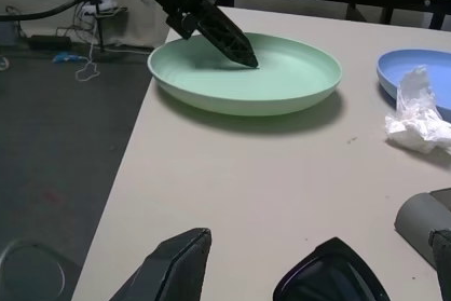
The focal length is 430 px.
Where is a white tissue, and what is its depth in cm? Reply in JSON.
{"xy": [417, 126], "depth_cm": 35.8}
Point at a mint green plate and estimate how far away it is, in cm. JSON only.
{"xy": [297, 74], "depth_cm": 46.9}
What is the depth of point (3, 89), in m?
1.89
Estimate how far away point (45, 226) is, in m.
1.26
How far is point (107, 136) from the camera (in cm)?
169.8
